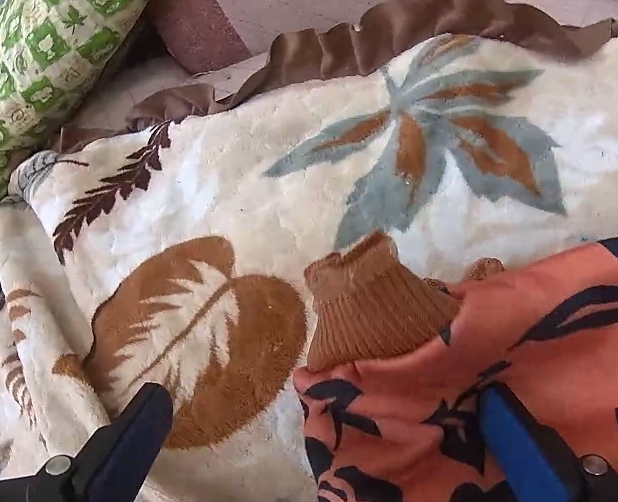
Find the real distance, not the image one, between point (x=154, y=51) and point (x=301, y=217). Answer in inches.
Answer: Around 14.4 inches.
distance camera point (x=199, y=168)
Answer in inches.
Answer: 8.9 inches or so.
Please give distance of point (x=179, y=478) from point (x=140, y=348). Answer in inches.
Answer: Just about 2.8 inches.
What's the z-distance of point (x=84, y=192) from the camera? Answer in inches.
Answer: It's 9.8 inches away.
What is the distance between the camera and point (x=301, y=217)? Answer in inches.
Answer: I'd say 7.3 inches.
